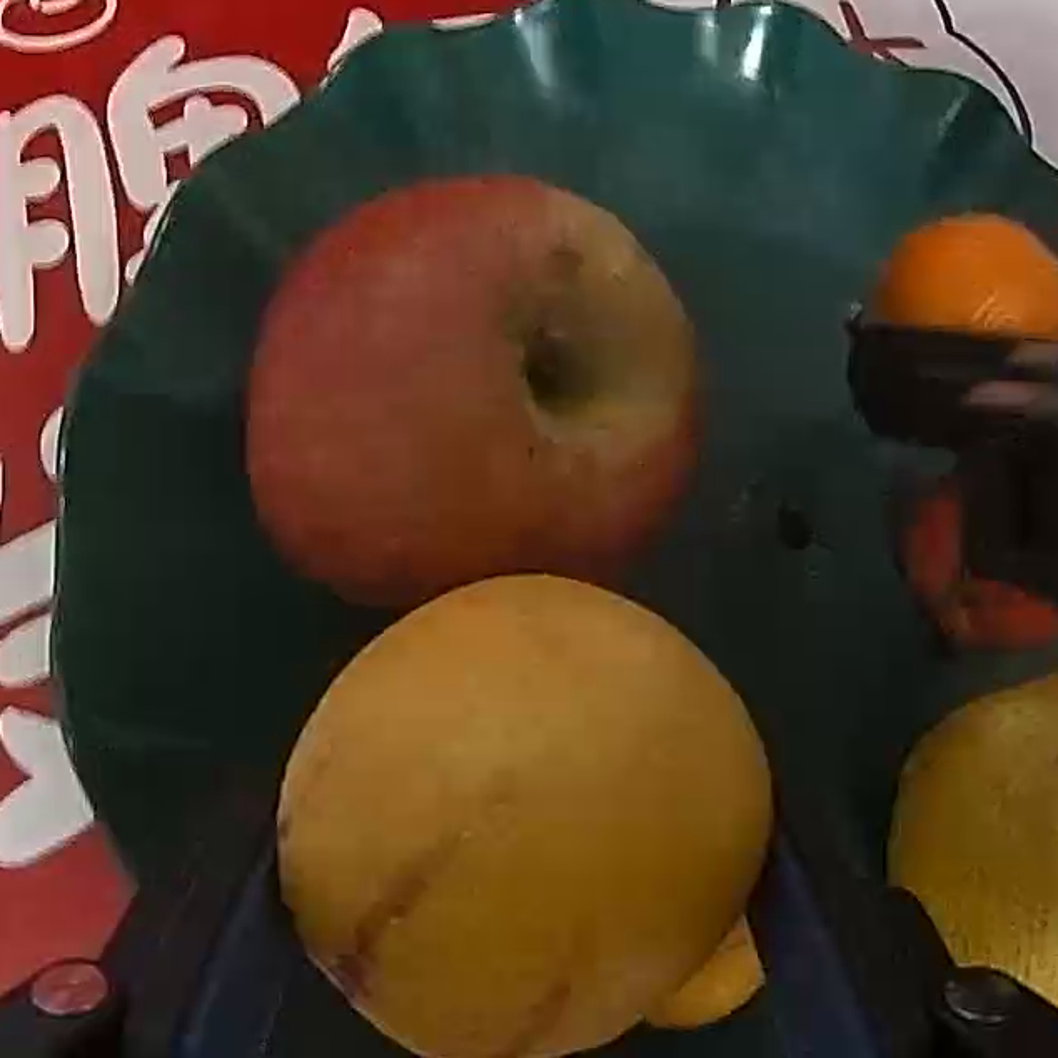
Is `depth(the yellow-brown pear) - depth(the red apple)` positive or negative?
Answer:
Negative
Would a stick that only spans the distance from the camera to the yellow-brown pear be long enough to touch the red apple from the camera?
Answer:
No
